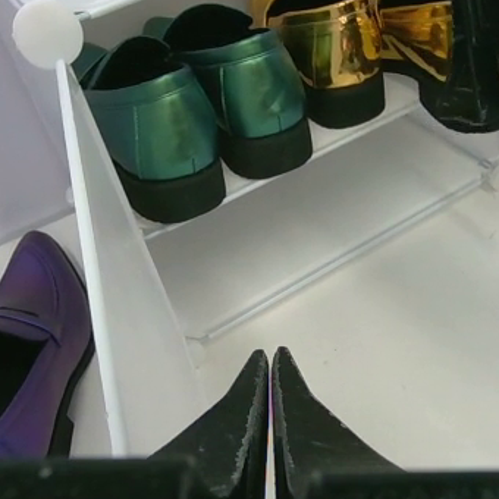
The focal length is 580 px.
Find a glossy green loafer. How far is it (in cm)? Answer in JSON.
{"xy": [245, 72], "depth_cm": 42.3}
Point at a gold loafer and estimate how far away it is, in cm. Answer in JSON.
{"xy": [325, 21], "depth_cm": 46.1}
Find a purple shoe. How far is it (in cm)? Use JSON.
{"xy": [24, 352], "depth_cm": 49.2}
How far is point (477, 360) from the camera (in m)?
0.515
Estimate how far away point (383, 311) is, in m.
0.560
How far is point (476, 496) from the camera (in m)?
0.033
